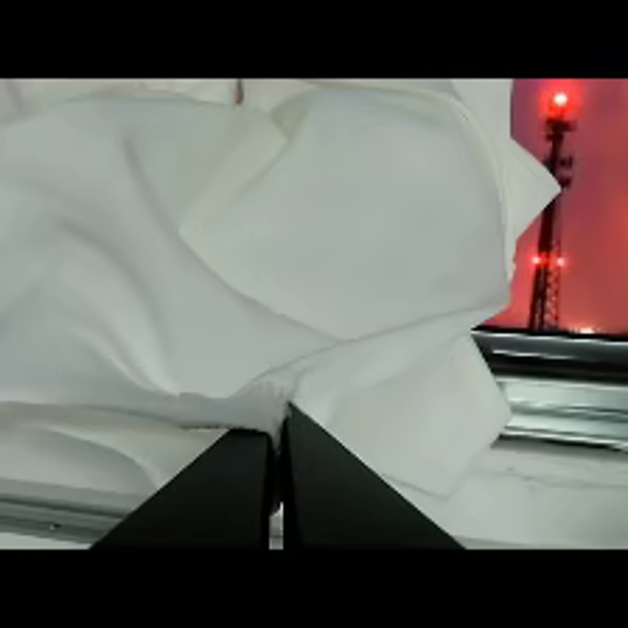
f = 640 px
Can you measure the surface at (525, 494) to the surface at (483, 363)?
As the crow flies, the surface at (525, 494) to the surface at (483, 363) is 9.2cm.
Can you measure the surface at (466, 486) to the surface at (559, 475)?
As the crow flies, the surface at (466, 486) to the surface at (559, 475) is 5.4cm.
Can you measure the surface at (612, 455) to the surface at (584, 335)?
As the crow flies, the surface at (612, 455) to the surface at (584, 335) is 7.4cm.
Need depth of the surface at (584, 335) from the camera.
The depth of the surface at (584, 335) is 37.5cm.
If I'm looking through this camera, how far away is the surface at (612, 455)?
The surface at (612, 455) appears at a camera distance of 38.1cm.
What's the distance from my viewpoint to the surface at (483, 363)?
The surface at (483, 363) is at a depth of 37.0cm.
